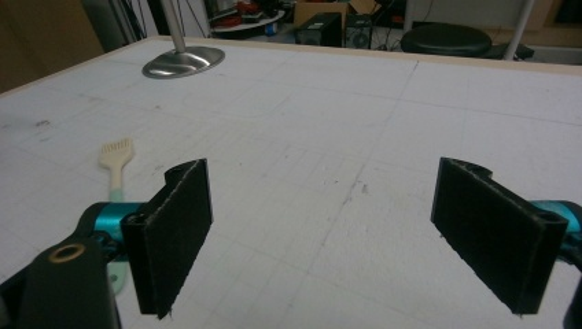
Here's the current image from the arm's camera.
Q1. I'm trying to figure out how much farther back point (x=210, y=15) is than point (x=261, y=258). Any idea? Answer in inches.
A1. 110.8

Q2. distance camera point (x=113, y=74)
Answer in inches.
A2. 20.9

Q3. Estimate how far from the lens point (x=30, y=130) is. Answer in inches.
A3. 15.3

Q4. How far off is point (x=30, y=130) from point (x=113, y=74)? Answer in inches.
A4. 7.3

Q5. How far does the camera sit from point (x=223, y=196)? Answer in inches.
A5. 10.0

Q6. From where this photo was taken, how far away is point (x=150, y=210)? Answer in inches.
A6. 2.7

